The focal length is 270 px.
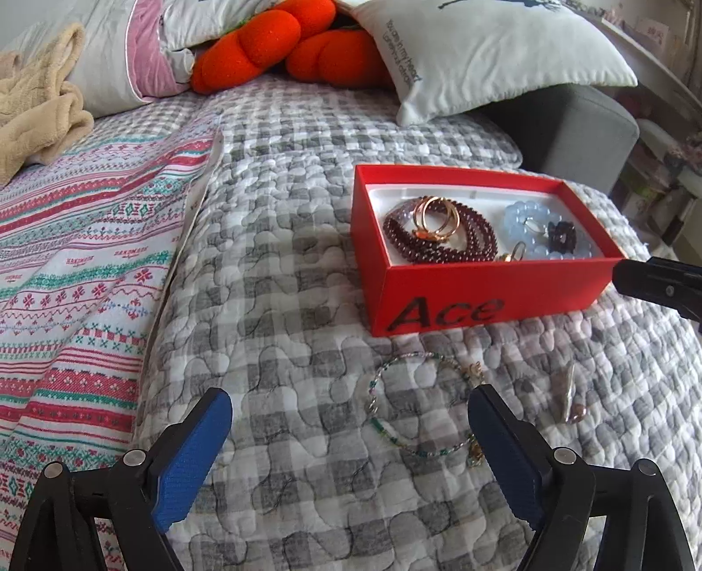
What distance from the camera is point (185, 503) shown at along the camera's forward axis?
0.07 metres

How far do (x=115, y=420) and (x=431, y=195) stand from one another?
28.5 cm

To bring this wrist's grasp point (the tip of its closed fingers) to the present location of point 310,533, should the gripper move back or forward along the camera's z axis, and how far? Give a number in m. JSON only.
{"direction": "back", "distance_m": 0.018}

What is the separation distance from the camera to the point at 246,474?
12.9cm

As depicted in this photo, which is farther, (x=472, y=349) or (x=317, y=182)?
(x=317, y=182)

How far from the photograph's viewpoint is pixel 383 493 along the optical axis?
0.13m

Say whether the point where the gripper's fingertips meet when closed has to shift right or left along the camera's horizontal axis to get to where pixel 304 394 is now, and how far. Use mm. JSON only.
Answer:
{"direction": "left", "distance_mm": 24}

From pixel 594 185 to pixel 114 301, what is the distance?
2.153 ft

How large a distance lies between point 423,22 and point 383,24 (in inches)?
3.26

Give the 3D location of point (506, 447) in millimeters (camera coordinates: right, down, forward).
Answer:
(43, 43, 76)

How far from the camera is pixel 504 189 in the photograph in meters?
0.22

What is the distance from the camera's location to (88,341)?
0.639 ft

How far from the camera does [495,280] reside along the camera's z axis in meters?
0.16

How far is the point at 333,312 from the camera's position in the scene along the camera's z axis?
0.634 ft

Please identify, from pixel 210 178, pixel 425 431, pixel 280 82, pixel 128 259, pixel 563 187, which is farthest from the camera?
pixel 280 82

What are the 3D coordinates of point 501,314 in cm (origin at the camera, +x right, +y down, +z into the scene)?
(9.4, 1.2, 18.9)

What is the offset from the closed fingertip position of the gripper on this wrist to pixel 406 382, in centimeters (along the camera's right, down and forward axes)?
(2.9, 1.2, 3.7)

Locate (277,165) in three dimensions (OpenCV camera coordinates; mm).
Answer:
(-77, -132, 304)

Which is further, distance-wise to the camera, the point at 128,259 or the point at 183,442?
the point at 128,259

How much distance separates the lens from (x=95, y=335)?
0.20 meters

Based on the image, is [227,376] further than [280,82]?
No

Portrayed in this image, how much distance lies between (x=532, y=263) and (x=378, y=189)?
0.11 meters

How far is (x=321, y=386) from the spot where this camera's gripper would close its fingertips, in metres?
0.04

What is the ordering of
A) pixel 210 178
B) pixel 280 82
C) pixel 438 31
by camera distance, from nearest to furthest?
pixel 210 178 → pixel 438 31 → pixel 280 82

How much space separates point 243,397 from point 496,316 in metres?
0.16

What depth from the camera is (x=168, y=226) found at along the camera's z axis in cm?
28.3

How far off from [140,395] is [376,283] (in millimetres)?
181
